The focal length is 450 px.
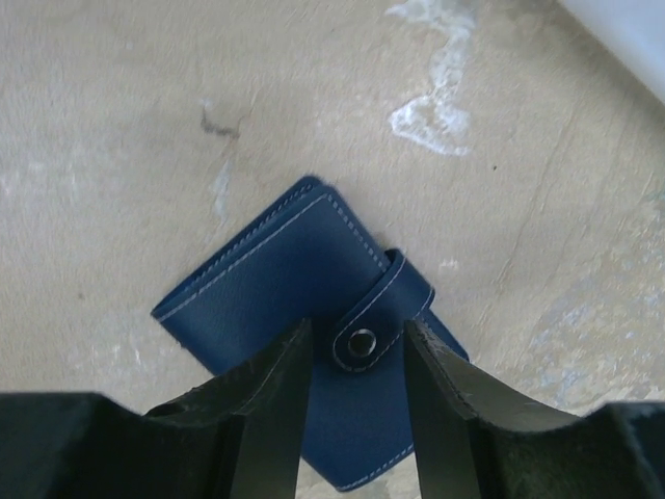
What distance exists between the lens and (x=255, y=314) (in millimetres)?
164

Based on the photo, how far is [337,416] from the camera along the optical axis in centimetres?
17.2

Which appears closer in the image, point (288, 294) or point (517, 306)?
point (288, 294)

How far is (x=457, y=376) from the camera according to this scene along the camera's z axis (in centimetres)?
9.1

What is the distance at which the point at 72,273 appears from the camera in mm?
162

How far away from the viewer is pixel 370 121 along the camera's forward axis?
162mm

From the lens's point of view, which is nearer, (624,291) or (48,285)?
(48,285)

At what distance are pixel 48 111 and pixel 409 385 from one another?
141 mm

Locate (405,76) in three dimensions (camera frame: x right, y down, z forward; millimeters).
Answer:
(26, -62, 161)

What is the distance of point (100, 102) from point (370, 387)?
0.135 meters

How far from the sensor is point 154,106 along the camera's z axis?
15.3 centimetres

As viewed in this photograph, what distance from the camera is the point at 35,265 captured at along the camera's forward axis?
15.9cm

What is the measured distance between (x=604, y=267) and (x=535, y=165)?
58mm

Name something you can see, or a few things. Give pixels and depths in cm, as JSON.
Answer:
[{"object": "card holder", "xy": [258, 286], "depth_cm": 16.2}, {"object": "counter", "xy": [70, 126], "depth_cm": 15.1}]

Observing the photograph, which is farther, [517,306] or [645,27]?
[517,306]

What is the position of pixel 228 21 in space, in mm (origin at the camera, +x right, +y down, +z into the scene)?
(-34, -74, 150)

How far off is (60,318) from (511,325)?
175mm

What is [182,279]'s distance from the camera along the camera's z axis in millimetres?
167
